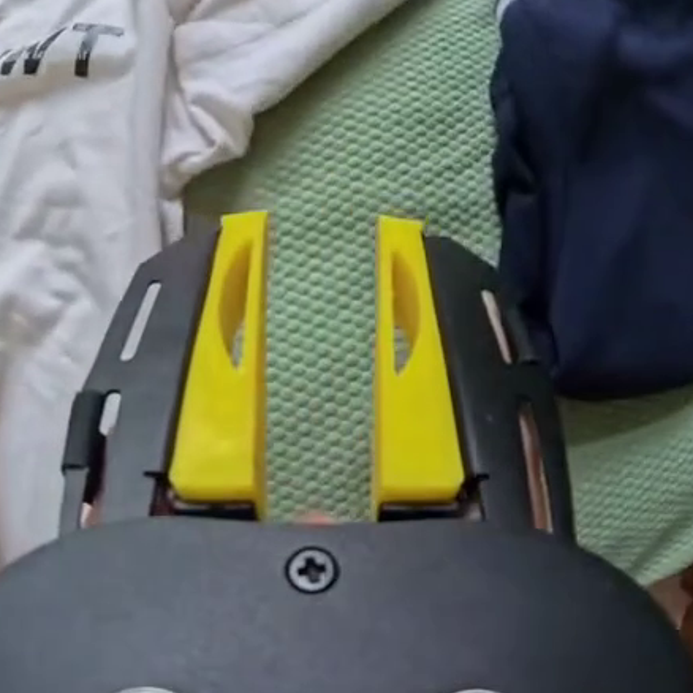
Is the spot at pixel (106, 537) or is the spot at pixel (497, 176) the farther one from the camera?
spot at pixel (497, 176)
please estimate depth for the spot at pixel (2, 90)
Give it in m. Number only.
0.205
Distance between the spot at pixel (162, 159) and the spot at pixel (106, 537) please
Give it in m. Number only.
0.197
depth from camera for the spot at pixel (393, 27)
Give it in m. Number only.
0.208
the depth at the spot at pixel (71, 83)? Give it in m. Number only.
0.201
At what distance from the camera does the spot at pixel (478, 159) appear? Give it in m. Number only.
0.217
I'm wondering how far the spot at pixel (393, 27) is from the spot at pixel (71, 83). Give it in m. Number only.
0.200
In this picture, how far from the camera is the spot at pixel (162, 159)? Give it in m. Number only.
0.197
